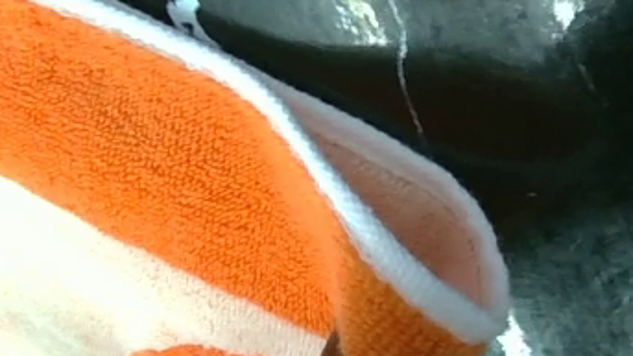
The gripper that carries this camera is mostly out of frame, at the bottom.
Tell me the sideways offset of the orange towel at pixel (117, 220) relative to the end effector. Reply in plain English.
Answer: Measured left/right from the fingertips, the orange towel at pixel (117, 220) sits 2 in left.
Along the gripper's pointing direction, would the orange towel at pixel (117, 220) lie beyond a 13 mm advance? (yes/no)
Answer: Yes
